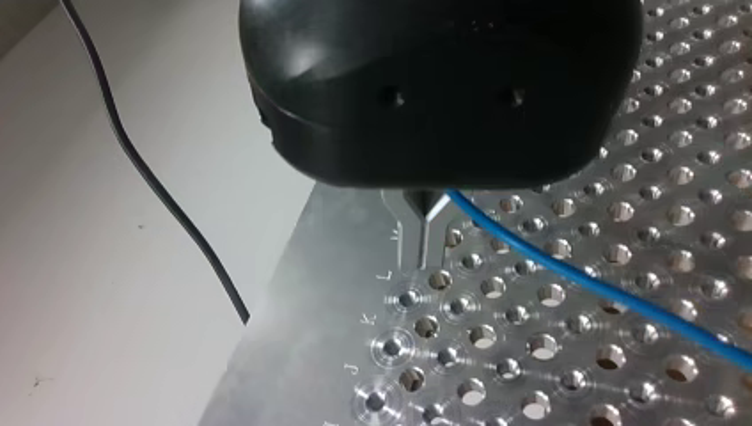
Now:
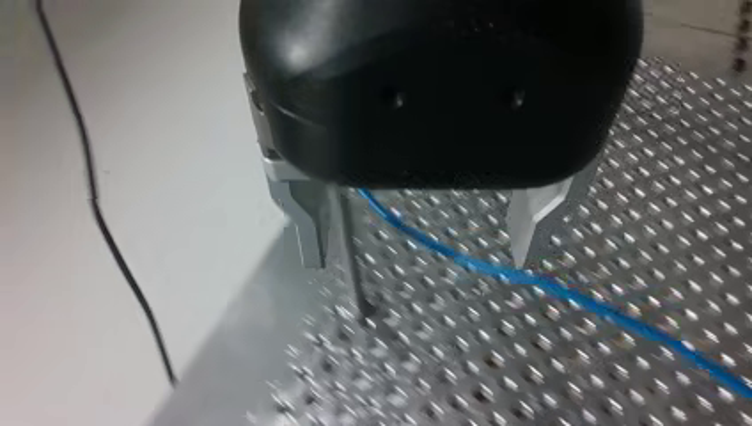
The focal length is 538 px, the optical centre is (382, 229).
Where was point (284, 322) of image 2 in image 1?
[383, 211]
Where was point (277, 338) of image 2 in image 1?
[379, 230]
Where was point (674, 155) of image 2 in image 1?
out of view
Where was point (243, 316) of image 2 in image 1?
[329, 219]
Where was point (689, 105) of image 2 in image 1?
out of view
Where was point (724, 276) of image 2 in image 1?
out of view
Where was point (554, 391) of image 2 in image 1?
out of view
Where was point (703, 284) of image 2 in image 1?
out of view
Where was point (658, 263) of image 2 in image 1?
out of view
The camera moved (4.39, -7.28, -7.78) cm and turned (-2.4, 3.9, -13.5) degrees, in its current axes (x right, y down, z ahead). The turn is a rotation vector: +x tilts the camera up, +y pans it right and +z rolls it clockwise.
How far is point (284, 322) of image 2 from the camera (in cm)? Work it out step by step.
Same point in image 1: (383, 211)
Lens distortion: small
Without the rotation = (383, 211) rotated by (2.4, -3.9, 13.5) degrees = (353, 185)
Parallax in y = 185 - 322 = -137 px
Pixels from centre = 185 - 229 = -44 px
Depth = (focal length × move down - pixels from centre × move ahead) / parallax = (538 × (-7.28) - (-44) × (-7.78)) / (-137) = (-3916.64 - 342.32) / (-137) = -4258.96 / (-137) = 31.1 cm
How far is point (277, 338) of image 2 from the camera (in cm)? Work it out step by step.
Same point in image 1: (379, 230)
Lens distortion: small
Without the rotation = (379, 230) rotated by (2.4, -3.9, 13.5) degrees = (345, 203)
Parallax in y = 203 - 338 = -135 px
Pixels from centre = 203 - 229 = -26 px
Depth = (focal length × move down - pixels from centre × move ahead) / parallax = (538 × (-7.28) - (-26) × (-7.78)) / (-135) = (-3916.64 - 202.28) / (-135) = -4118.92 / (-135) = 30.5 cm
